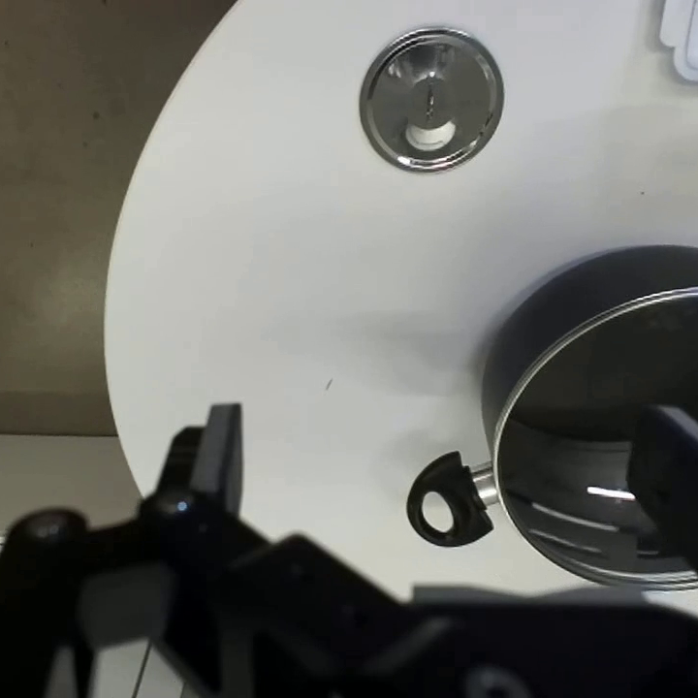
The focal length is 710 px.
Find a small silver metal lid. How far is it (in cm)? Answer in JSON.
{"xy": [430, 93], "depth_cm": 50.8}
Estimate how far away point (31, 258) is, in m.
1.52
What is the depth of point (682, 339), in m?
0.58
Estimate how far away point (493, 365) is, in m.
0.57
